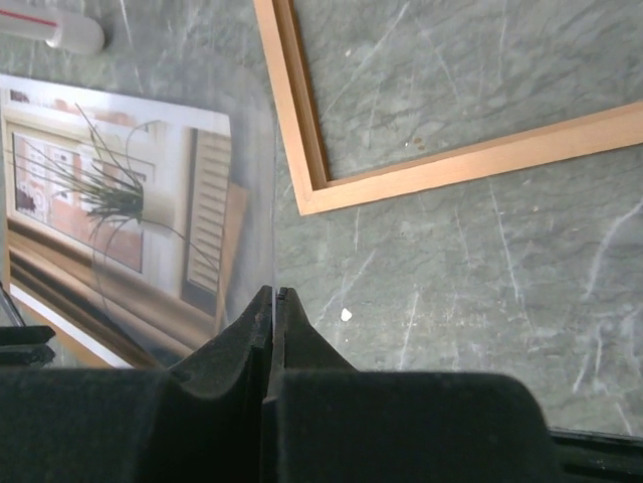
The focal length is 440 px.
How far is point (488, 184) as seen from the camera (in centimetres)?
26.1

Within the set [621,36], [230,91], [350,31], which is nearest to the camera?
[621,36]

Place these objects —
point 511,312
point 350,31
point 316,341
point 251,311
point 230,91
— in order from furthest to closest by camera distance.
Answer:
point 230,91
point 350,31
point 511,312
point 251,311
point 316,341

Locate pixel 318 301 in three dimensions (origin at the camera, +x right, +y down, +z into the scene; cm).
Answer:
(-0.3, 4.6, 33.4)

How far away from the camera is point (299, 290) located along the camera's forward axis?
0.34 meters

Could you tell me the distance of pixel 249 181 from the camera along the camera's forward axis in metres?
0.34

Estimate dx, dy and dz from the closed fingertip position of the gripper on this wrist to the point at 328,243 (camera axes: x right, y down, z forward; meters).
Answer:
(0.019, -0.017, 0.173)

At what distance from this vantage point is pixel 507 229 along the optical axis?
0.26 meters

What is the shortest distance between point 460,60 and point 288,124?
0.11 meters

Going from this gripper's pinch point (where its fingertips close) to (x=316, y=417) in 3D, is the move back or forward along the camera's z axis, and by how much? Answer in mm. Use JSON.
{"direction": "back", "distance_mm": 117}

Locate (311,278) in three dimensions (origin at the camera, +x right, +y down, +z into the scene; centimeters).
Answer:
(-0.8, 2.8, 33.4)

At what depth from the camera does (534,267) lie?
0.839 ft

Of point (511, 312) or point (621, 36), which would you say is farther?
point (511, 312)

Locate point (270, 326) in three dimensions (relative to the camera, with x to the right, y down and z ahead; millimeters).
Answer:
(-12, 20, 104)

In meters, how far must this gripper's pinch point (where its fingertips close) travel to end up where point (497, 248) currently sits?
0.17

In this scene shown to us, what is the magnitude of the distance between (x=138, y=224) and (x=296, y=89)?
0.22m

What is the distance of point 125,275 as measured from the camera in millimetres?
445

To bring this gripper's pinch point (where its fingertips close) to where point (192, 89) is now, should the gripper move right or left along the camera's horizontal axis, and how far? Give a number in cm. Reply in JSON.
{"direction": "left", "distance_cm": 9.5}

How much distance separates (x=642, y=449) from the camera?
24.3cm

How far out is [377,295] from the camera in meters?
0.31

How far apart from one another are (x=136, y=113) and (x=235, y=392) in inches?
15.71

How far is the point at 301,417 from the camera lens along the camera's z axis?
0.102 ft

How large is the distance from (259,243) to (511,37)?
21.8 cm

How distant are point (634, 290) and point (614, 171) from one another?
62 millimetres

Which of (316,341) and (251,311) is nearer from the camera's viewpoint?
(316,341)

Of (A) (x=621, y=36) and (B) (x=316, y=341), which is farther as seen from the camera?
(A) (x=621, y=36)

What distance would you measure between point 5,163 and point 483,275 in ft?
1.93
